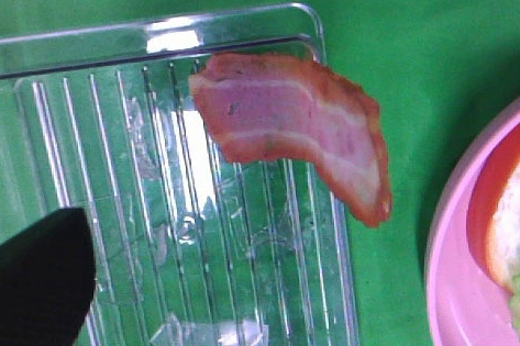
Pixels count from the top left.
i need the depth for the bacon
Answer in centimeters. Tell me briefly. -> Close to 23.5cm.
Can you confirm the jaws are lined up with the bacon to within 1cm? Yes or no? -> No
